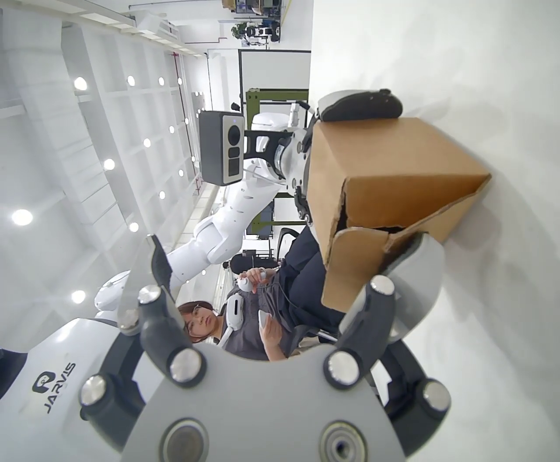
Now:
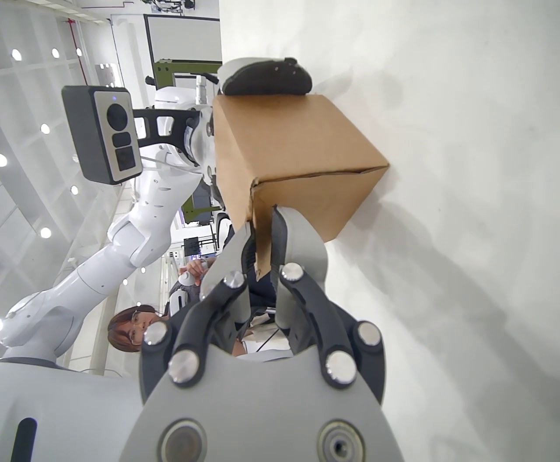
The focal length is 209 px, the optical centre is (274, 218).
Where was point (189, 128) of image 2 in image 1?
[280, 146]
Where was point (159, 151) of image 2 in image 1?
[251, 165]
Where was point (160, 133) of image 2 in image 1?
[256, 149]
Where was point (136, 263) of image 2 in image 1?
[211, 260]
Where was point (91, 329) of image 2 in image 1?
hidden
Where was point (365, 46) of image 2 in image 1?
[466, 79]
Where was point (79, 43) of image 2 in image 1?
[181, 73]
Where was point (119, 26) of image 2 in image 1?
[214, 59]
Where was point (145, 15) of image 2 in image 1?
[239, 50]
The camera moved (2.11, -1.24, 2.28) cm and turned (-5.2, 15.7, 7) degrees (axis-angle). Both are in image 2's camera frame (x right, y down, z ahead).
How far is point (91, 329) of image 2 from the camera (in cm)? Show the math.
In image 1: hidden, so can't triangulate
Depth by eye ≈ 348.2 cm
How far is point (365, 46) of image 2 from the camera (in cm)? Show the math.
In image 1: (466, 79)
Lens distortion: too large to triangulate
Depth by eye ≈ 11.1 cm
